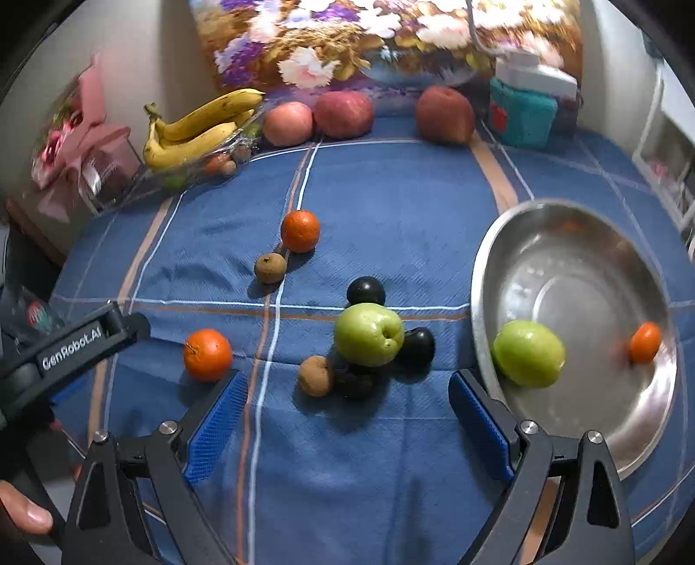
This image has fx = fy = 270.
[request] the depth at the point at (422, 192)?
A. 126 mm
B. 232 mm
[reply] B
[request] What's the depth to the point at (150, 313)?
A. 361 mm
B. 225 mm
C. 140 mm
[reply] B
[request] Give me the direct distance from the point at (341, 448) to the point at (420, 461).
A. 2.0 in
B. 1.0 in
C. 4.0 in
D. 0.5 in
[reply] A
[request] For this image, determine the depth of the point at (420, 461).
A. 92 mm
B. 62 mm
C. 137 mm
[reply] C
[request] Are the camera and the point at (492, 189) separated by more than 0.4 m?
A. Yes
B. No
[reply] B
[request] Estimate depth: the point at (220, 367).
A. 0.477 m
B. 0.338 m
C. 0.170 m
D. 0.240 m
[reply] C
